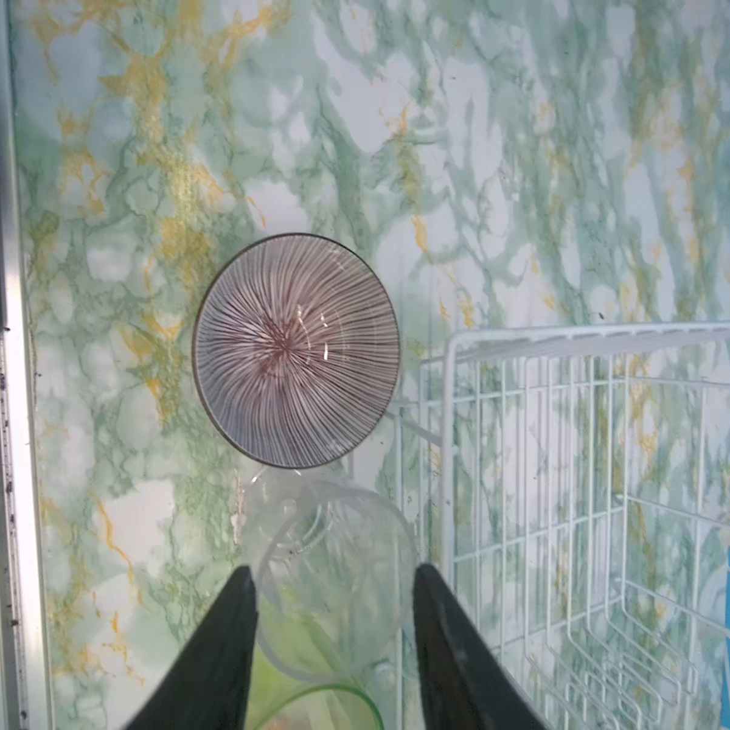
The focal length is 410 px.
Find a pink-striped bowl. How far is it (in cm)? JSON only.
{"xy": [296, 354], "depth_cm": 25.9}
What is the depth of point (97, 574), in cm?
22.9
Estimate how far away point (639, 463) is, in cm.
42.1
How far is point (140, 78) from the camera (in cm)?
22.4
